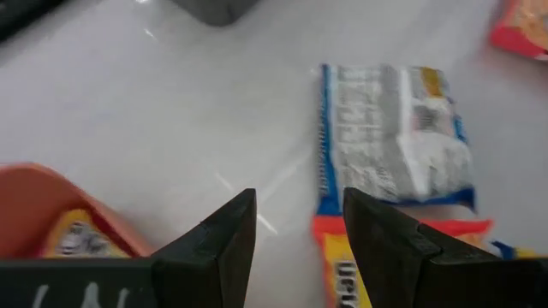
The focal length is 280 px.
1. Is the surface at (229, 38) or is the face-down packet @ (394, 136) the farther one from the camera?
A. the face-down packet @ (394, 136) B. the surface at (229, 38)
B.
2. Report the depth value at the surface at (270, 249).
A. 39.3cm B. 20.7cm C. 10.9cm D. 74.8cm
B.
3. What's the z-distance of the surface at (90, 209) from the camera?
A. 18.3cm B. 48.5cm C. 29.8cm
A.
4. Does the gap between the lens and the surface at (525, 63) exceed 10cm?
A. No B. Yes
B.
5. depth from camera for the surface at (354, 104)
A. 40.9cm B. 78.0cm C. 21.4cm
C.
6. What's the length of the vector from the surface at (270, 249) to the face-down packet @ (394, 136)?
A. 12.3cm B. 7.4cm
A.
